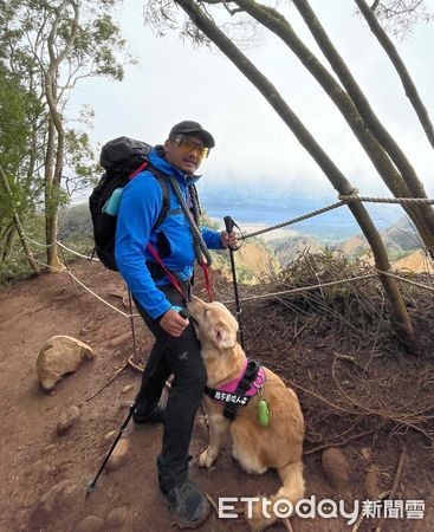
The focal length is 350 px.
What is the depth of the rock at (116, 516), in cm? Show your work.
Edge pixels: (106, 516), (127, 516)
True size ~ 13.8 cm
Apparent size = 127 - 106 = 21 px
Distance from the camera = focal length * true size / apparent size = 350 * 13.8 / 21 = 230.0 cm
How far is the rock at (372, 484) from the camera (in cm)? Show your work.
Edge pixels: (371, 464), (372, 500)
True size ~ 23.9 cm
Apparent size = sqrt((372 - 371)**2 + (500 - 464)**2) = 36 px
Distance from the camera = focal length * true size / apparent size = 350 * 23.9 / 36 = 232.4 cm
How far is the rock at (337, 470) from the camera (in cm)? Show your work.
Edge pixels: (329, 447), (343, 487)
True size ~ 29.3 cm
Apparent size = sqrt((343 - 329)**2 + (487 - 447)**2) = 42 px
Distance from the camera = focal length * true size / apparent size = 350 * 29.3 / 42 = 244.2 cm
